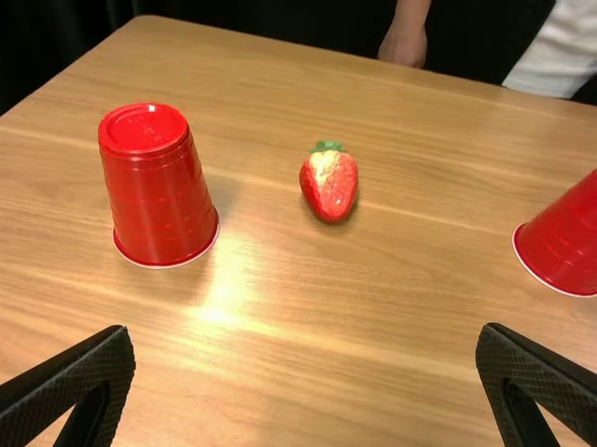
Do you know how wide the strawberry is?
Roughly 57 mm
